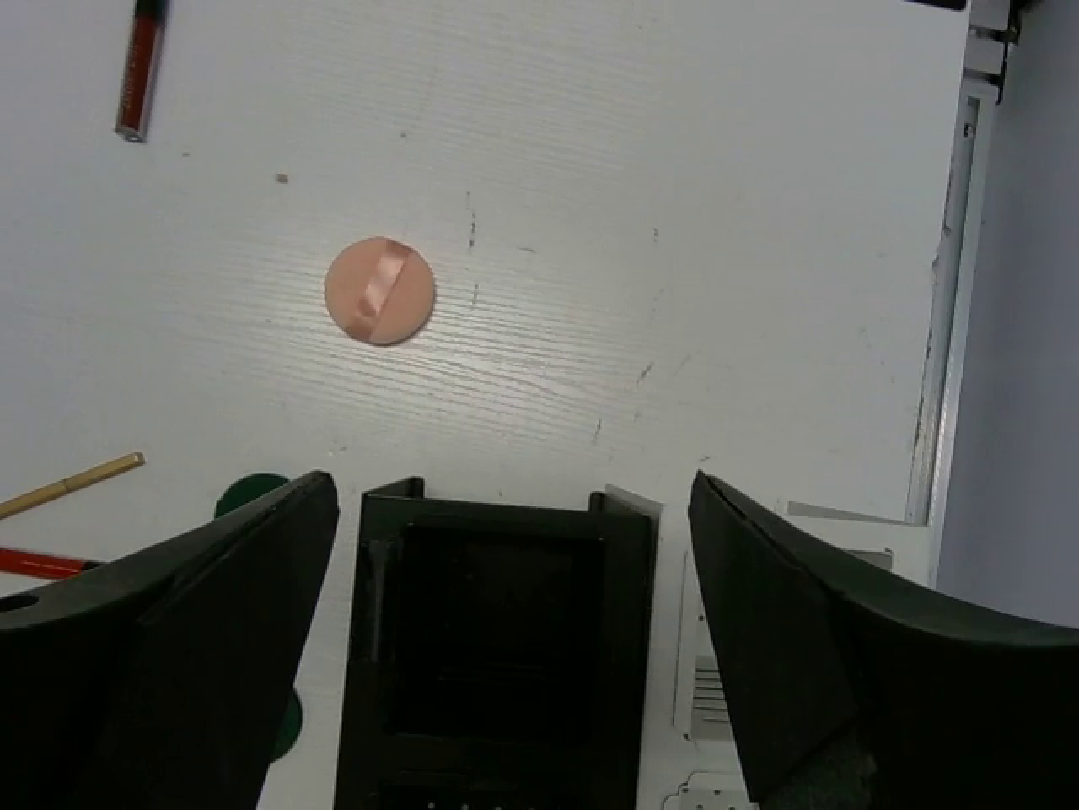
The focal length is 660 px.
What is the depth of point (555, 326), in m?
0.379
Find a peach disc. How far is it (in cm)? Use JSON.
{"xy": [380, 291], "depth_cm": 36.1}
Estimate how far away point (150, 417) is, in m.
0.363
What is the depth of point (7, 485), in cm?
35.7
